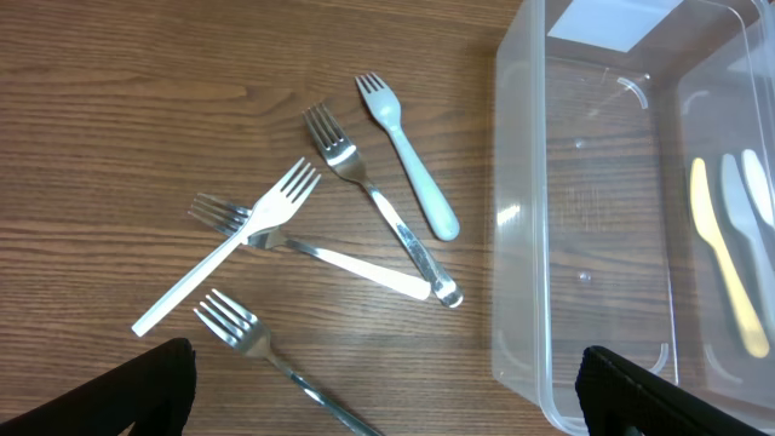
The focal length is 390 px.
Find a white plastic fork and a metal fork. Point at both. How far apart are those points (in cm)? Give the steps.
White plastic fork: pixel (380, 98), depth ≈ 32.7 cm
Metal fork: pixel (337, 149), depth ≈ 31.5 cm
Gap across the image ≈ 5.6 cm
Depth gap = 32.7 - 31.5 = 1.2 cm
Distance = sqrt(gap across the image^2 + depth gap^2) = sqrt(5.6^2 + 1.2^2) = 5.7 cm
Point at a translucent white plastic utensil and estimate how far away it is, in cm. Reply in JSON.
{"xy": [733, 191], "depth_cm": 32.2}
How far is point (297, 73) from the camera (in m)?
0.334
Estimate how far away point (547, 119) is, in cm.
35.9
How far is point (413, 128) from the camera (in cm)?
33.7
